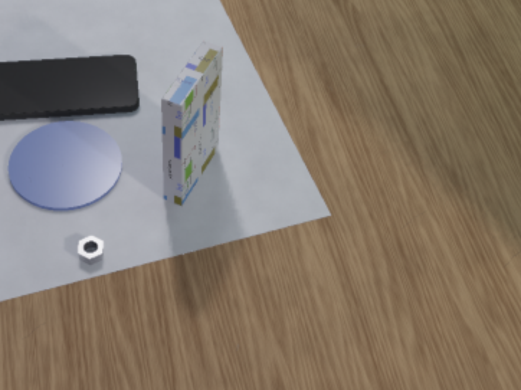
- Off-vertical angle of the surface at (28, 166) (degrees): 90
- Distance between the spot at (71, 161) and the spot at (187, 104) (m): 0.155
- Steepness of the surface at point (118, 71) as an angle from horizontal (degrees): 0
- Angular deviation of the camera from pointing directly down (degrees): 38
